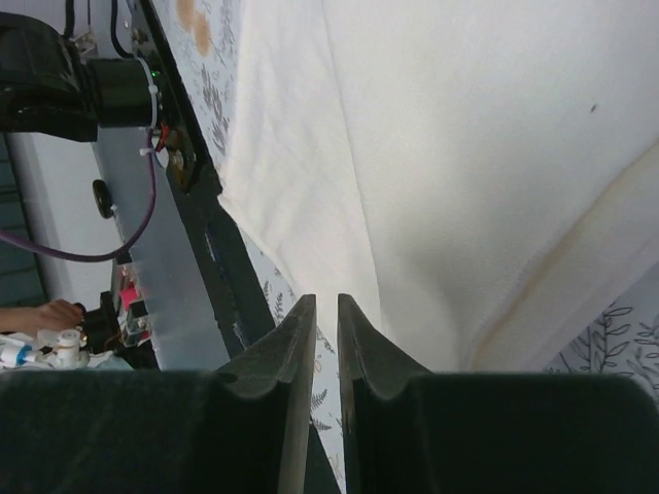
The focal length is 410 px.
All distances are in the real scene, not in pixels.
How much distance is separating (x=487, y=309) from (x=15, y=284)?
2.39 m

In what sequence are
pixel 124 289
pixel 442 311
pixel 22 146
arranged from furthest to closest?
pixel 22 146
pixel 124 289
pixel 442 311

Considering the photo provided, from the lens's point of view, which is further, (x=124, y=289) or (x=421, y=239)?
(x=124, y=289)

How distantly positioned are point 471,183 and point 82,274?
7.726 feet

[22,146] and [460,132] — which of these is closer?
[460,132]

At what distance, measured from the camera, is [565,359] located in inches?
5.18

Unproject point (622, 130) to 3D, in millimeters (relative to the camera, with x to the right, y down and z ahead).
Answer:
(78, -32, 106)

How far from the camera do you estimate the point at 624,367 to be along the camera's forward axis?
118 mm

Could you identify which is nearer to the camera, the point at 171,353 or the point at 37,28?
the point at 37,28

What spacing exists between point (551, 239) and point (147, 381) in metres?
0.13

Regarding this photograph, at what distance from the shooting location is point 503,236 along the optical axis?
141 millimetres

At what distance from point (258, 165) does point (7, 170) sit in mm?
2482

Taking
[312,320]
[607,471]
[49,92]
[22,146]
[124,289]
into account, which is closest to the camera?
[607,471]

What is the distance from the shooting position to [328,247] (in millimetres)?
226

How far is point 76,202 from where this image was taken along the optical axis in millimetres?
2197

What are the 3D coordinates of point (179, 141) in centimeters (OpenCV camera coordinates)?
(-14.2, -10.4, 38.0)

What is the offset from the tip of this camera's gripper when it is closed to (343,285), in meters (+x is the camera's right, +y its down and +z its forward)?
(0.009, 0.000, 0.074)

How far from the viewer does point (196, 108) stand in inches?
13.47

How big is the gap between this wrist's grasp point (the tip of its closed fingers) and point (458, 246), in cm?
5.6

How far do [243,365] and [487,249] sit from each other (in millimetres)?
102

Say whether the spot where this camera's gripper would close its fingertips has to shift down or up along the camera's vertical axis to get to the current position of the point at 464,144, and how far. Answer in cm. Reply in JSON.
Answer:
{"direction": "up", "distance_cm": 5.8}

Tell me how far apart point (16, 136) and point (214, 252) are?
2472mm

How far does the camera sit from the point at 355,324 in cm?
10.9

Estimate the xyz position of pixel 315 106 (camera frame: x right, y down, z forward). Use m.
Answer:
(-0.007, -0.075, 0.210)

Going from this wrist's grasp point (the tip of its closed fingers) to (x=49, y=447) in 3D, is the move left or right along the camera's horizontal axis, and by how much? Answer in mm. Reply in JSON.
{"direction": "left", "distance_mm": 20}

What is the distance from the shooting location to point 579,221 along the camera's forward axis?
0.393 ft

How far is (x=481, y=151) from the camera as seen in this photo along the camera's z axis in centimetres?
14.1
